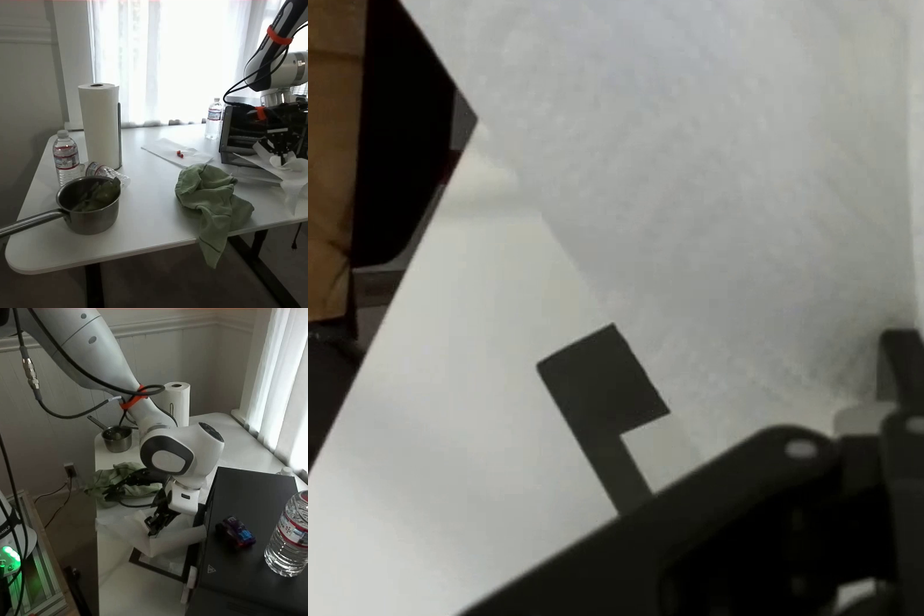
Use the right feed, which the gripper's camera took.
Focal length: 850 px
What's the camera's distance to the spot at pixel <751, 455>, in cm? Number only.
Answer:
11.7
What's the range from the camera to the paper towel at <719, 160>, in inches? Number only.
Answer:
6.4
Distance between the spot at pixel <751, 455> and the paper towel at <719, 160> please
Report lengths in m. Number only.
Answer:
0.066
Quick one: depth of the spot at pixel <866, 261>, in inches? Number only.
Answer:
6.3
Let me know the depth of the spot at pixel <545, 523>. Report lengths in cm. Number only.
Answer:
30.4
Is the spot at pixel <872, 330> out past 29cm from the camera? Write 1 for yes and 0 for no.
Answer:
0
